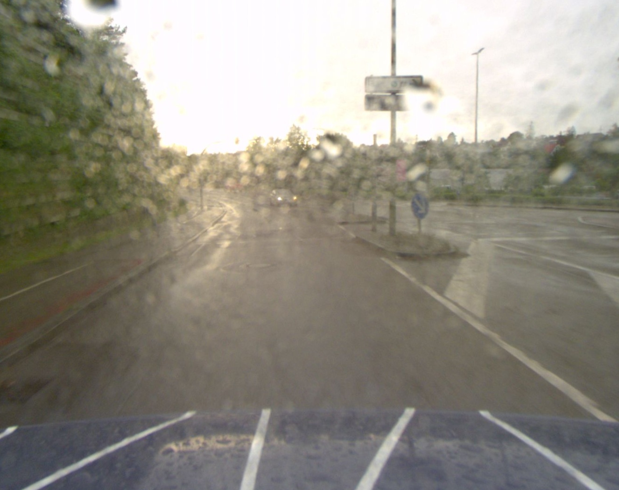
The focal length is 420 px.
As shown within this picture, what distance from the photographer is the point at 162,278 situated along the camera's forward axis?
8146 mm

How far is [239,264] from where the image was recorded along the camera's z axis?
962 centimetres

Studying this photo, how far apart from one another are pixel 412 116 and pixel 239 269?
662 cm

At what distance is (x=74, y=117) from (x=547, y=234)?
17403 millimetres

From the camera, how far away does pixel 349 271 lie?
8.73 metres

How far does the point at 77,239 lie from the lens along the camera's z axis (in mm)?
12544

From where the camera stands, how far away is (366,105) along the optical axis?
38.4ft

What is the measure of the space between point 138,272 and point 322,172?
146ft

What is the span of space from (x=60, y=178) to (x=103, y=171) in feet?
19.5

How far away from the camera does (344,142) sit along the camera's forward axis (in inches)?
2037

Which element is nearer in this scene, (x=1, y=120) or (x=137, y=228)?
(x=1, y=120)

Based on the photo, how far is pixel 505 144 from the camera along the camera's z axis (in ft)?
95.2

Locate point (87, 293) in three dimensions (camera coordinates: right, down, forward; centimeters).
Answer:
(-353, 76, 650)

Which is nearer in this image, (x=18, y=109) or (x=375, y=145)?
(x=18, y=109)

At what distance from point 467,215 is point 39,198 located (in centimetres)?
1976

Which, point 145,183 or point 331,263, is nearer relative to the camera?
point 331,263

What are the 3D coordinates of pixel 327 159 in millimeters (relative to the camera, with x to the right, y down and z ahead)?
(2010, -10642, 52122)

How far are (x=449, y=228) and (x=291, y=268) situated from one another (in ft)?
32.1

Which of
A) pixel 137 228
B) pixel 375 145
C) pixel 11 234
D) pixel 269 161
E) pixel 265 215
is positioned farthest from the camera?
pixel 269 161

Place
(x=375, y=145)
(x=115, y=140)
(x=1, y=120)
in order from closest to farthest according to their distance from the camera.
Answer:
1. (x=1, y=120)
2. (x=375, y=145)
3. (x=115, y=140)

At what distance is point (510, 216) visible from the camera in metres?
23.8

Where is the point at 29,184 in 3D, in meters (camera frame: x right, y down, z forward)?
(-7.37, -1.54, 10.33)

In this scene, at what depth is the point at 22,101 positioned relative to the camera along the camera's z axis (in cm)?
1108
